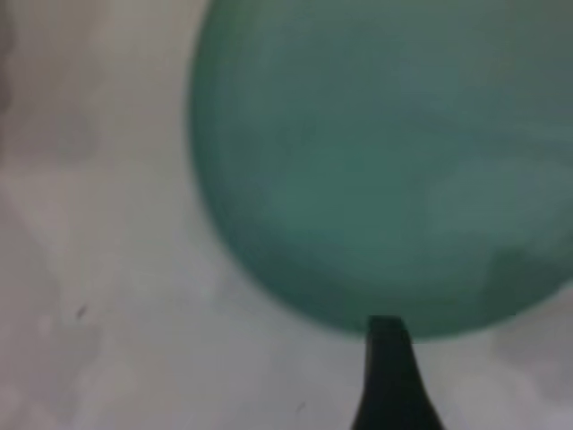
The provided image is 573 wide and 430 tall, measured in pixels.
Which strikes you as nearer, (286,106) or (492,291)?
(492,291)

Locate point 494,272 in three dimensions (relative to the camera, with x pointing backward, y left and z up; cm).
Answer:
(-22.7, -8.8, -2.2)

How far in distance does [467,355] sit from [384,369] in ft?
0.504

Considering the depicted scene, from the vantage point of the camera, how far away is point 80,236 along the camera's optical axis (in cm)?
35.3

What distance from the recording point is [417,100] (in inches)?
9.56

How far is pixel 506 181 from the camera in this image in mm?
226

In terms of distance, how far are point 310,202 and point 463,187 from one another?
0.073 m

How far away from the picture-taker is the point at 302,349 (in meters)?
0.275

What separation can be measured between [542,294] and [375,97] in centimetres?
11.0

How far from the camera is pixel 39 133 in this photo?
371 millimetres

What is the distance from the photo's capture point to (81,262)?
35.2cm

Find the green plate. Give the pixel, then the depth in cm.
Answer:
(385, 161), 25.1 cm

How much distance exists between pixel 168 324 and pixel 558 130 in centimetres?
22.3

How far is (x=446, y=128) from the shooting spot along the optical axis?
237 mm

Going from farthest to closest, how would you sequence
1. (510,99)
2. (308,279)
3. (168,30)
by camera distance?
(168,30), (308,279), (510,99)

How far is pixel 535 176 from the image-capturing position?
0.220 metres

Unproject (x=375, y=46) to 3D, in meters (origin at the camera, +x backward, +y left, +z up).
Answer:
(-0.253, -0.043, 0.080)

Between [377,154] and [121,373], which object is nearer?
[377,154]
